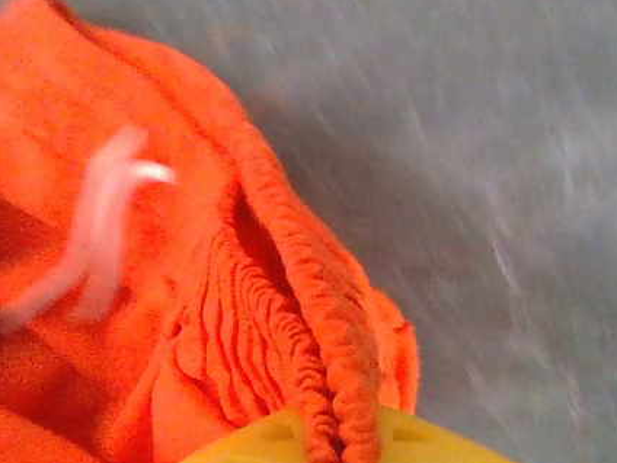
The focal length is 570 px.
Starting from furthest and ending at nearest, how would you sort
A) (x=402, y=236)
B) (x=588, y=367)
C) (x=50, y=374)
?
(x=50, y=374) → (x=402, y=236) → (x=588, y=367)

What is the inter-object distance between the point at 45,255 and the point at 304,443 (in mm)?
215

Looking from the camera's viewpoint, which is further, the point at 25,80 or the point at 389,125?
the point at 25,80

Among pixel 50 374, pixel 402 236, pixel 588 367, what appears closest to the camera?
pixel 588 367

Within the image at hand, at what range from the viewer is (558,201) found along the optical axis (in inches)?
7.95

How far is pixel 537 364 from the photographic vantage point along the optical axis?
0.672ft

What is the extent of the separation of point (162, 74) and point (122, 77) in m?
0.016

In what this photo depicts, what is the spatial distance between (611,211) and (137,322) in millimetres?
191

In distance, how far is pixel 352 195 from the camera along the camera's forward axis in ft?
0.773

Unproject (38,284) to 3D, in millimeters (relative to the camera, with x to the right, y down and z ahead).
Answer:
(-117, 23, 257)

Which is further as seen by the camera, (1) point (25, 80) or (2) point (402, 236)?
(1) point (25, 80)

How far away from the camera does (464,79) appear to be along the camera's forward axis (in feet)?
0.710

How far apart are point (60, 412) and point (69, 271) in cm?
5.8

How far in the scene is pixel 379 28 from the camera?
231 mm

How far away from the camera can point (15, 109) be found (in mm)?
264

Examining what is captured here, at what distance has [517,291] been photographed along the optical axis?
0.208 m

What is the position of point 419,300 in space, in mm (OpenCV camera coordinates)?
(44, 27, 224)

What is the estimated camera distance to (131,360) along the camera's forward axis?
24.3 cm

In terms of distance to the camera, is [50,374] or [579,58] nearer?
[579,58]

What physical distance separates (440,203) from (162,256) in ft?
0.377

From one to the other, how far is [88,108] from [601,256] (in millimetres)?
214

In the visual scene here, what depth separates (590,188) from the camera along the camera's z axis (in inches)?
7.77

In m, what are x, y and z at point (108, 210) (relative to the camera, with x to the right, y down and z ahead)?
(-0.084, -0.009, 0.246)
